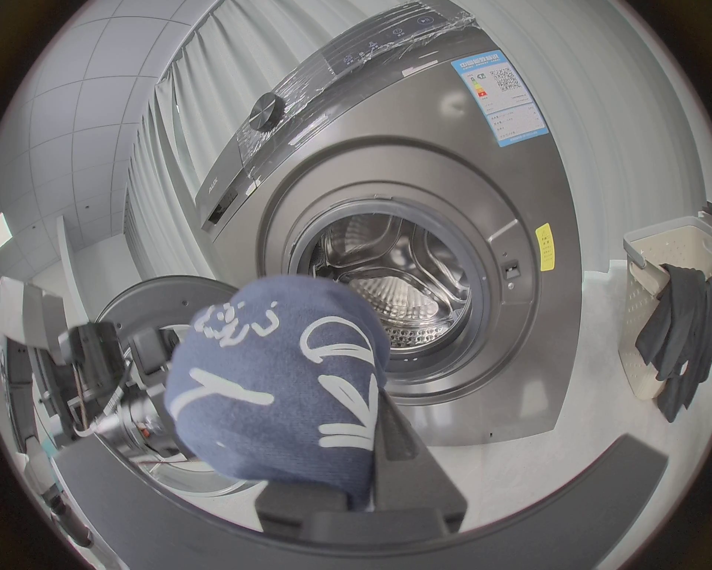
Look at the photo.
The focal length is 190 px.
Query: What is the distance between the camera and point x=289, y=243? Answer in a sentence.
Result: Point x=289, y=243 has a depth from the camera of 0.302 metres.
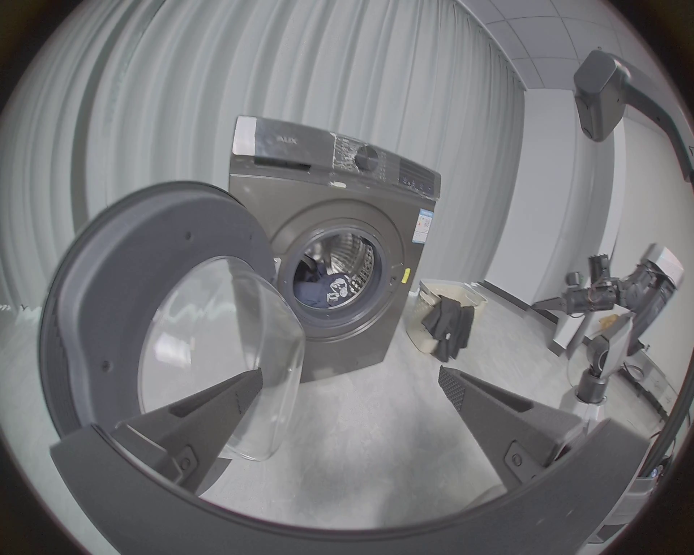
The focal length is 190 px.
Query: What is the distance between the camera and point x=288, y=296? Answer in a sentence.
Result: Point x=288, y=296 has a depth from the camera of 0.495 metres.
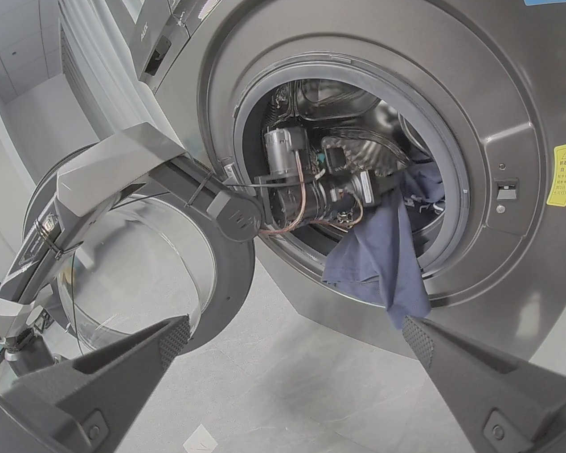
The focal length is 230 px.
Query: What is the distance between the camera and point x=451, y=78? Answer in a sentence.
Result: Point x=451, y=78 has a depth from the camera of 0.122 metres.
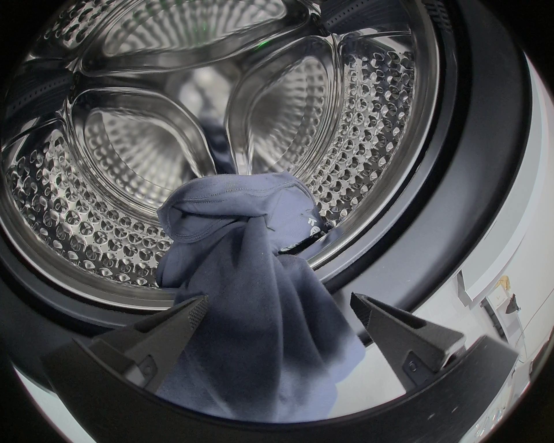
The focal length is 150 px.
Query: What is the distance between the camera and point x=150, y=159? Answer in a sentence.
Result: Point x=150, y=159 has a depth from the camera of 0.185 metres.
